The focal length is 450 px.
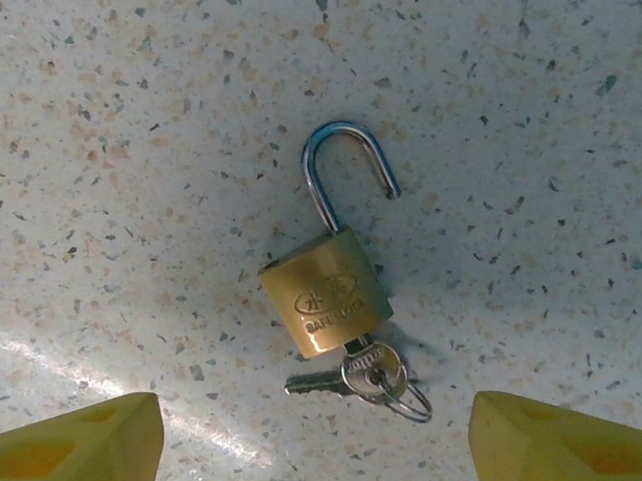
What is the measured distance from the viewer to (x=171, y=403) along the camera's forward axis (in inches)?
4.75

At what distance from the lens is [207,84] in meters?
0.106

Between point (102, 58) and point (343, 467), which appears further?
point (343, 467)

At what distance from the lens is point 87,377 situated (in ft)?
0.389

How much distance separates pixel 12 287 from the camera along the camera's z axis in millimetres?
113

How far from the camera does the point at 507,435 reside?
78mm

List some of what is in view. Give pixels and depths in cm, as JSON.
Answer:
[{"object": "brass padlock", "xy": [325, 294], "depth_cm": 10.5}, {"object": "key", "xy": [375, 369], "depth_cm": 11.6}]

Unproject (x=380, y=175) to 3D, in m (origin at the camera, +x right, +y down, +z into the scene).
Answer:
(0.014, -0.016, 0.109)

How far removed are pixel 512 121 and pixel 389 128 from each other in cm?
3.0

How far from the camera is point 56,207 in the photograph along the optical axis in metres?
0.110

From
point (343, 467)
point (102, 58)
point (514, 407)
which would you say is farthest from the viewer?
point (343, 467)

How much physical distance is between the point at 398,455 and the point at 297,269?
0.210 feet

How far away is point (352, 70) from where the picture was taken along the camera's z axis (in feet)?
0.349

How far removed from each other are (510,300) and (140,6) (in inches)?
4.54

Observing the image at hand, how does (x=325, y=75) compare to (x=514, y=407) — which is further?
(x=325, y=75)

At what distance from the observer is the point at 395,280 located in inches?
4.58

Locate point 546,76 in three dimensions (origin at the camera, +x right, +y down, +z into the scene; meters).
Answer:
(0.053, -0.039, 0.108)

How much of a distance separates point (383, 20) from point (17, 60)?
0.086 m
